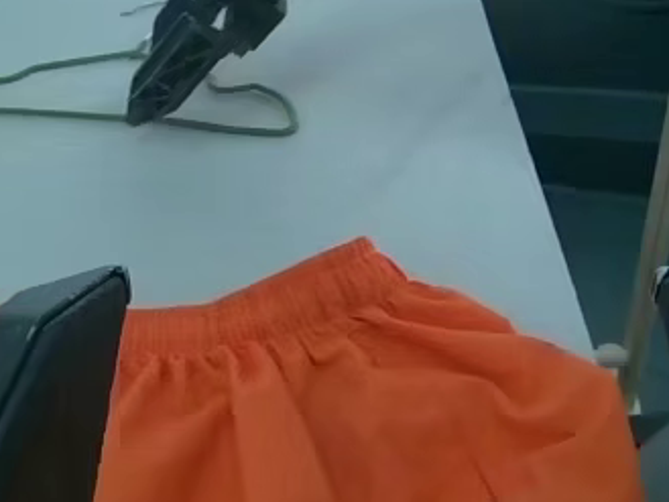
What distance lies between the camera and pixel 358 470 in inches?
10.01

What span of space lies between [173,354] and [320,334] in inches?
2.25

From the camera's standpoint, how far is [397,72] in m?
0.479

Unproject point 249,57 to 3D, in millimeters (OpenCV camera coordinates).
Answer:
(-55, -125, 517)

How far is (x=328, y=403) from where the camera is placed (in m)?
0.278

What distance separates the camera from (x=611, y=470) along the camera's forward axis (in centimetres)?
23.4

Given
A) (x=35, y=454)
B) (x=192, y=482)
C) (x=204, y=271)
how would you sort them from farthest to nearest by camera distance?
(x=204, y=271)
(x=192, y=482)
(x=35, y=454)

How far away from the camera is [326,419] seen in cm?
27.2

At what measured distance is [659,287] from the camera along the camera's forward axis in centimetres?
10.8

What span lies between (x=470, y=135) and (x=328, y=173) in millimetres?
77

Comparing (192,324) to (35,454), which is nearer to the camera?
(35,454)

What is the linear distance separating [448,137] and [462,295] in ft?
0.421

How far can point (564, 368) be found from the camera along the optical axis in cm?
27.7

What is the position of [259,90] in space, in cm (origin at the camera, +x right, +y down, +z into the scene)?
(-4.5, -9.6, 48.0)

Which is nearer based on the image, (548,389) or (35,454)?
(35,454)

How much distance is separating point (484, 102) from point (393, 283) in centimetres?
16.2

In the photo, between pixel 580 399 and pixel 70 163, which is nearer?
pixel 580 399

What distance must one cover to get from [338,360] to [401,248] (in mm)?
84

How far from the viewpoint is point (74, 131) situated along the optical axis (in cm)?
47.6

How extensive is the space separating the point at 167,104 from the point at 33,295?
38.9 cm

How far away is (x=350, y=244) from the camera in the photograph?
343 millimetres

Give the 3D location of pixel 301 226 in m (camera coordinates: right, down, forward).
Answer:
(-0.016, -0.012, 0.381)

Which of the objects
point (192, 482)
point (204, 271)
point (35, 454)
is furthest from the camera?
point (204, 271)
